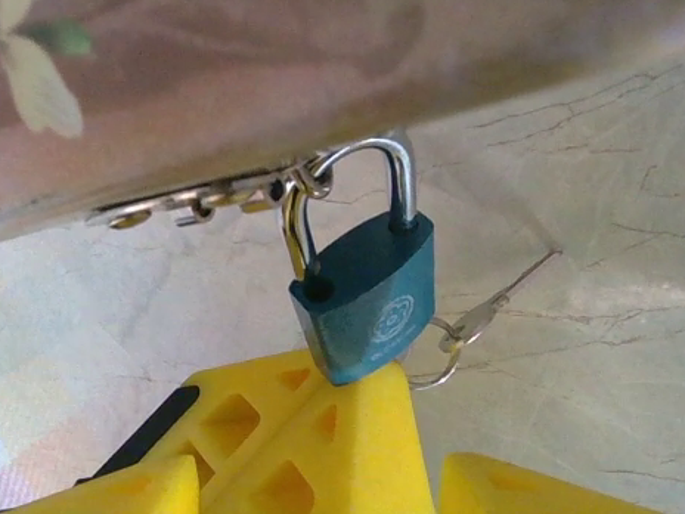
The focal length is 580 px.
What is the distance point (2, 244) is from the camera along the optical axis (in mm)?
244

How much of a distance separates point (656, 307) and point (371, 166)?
6.4 centimetres

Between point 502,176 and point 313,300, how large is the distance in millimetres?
51

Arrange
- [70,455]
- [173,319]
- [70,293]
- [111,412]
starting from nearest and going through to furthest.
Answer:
[173,319] → [70,293] → [111,412] → [70,455]

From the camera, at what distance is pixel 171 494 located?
7.6 centimetres

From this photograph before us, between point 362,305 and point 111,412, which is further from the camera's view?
point 111,412

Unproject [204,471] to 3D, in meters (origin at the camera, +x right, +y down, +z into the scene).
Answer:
(-0.026, 0.041, 0.108)

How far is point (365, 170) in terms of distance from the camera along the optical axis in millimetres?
133

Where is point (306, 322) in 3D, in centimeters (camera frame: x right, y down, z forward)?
(-0.6, 1.0, 9.1)

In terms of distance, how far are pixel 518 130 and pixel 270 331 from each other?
96 mm

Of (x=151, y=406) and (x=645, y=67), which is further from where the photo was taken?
(x=151, y=406)

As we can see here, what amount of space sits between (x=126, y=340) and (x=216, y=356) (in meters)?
0.050

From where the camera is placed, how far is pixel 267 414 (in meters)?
0.108

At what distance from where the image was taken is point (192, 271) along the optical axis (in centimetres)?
18.2

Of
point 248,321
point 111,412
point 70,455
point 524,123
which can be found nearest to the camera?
point 524,123

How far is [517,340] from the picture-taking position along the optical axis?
0.133 m

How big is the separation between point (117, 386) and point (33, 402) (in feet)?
0.325

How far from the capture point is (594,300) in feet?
0.391

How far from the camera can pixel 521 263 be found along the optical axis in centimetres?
12.4

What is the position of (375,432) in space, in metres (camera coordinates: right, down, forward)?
(0.006, 0.030, 0.100)

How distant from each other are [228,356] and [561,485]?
13.3 cm

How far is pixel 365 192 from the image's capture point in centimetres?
13.6

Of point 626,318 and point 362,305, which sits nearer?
point 362,305
